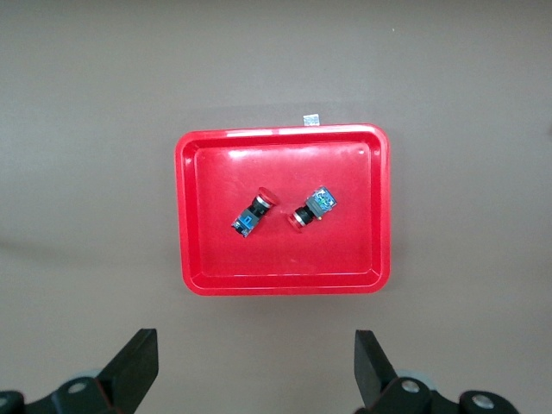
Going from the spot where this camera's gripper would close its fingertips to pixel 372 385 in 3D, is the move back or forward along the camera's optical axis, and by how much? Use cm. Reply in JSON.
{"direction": "back", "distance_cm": 4.1}

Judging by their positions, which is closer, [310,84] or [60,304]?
[310,84]

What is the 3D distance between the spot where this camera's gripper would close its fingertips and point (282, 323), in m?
0.432

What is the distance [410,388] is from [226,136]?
467 millimetres

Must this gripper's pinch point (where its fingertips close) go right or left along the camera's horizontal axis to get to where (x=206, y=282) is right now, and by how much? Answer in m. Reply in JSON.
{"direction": "left", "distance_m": 0.109}

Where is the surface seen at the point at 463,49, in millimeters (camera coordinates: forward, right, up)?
(507, 283, 247)

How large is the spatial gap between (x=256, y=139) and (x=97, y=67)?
290 millimetres

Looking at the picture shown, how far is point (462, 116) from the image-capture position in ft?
1.701

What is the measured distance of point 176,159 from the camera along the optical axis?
20.55 inches

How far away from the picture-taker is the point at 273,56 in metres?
0.526

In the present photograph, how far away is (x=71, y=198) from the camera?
1.878 feet

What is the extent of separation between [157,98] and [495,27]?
0.536 meters

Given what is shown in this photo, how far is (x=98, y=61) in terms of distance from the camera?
543 mm

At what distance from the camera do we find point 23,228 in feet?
1.918

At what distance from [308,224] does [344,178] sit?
0.095 m

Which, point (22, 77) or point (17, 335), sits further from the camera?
point (17, 335)

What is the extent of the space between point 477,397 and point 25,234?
2.306 ft

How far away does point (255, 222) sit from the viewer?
1.692ft

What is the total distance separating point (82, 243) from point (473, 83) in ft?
2.283

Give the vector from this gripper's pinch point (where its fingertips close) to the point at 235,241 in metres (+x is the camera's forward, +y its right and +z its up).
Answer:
(0.396, -0.063, 0.012)

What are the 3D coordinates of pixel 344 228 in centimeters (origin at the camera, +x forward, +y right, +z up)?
(54.7, 10.8, -3.0)

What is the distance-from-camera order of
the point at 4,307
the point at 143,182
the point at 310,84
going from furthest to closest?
the point at 4,307, the point at 143,182, the point at 310,84

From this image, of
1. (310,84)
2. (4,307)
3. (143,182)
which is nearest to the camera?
(310,84)

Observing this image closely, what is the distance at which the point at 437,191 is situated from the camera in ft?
1.752

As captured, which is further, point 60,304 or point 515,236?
point 60,304

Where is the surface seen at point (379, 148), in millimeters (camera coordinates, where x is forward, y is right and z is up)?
(509, 154, 95)

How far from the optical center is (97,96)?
1.803 ft
